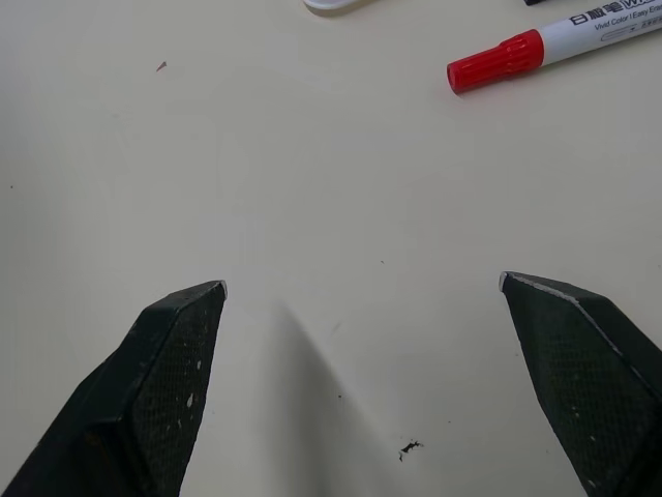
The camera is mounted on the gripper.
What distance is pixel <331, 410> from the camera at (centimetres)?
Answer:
Looks like 11.6 cm.
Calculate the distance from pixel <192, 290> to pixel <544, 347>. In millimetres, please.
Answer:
Estimated: 76 mm.
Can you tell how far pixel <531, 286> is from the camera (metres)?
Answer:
0.088 m or so.
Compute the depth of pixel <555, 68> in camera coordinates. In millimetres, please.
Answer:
I'd estimate 153 mm.
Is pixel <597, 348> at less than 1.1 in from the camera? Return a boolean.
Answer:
false
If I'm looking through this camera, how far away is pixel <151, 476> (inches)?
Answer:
Depth: 2.4 in.
